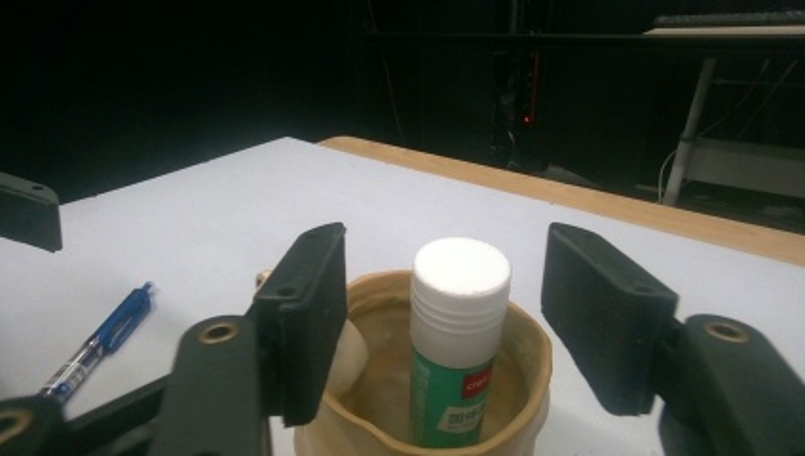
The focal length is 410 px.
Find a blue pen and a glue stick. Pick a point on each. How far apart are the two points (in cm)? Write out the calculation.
Blue pen: at (107, 337), depth ≈ 23.0 cm
Glue stick: at (462, 270), depth ≈ 10.4 cm
Difference across the image ≈ 18.8 cm
Depth difference = 23.0 − 10.4 = 12.6 cm
Total distance = √(difference across the image² + depth difference²) = √(18.8² + 12.6²) = 22.6 cm
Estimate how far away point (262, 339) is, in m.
0.07
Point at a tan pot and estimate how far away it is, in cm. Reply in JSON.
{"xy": [359, 426], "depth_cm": 9.9}
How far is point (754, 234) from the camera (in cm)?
34.2
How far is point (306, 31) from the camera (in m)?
1.21
